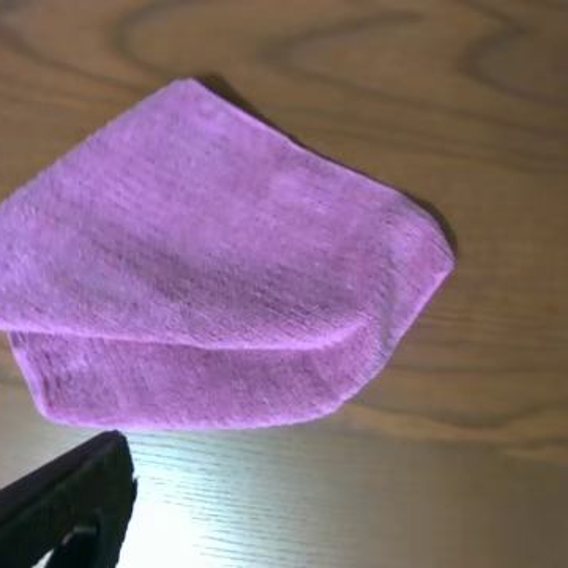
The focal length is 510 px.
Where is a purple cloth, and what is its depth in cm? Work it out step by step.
Position in the image: (204, 275)
Edge pixels: (103, 128), (250, 427)
Span in pixels = sqrt((250 - 103)**2 + (427 - 128)**2) = 333 px
Physical span ~ 22.2 cm
Depth = focal length * physical span / span in pixels = 510 * 22.2 / 333 = 34.0 cm
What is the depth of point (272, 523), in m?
0.34
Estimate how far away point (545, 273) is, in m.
0.34
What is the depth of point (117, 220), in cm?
33.9
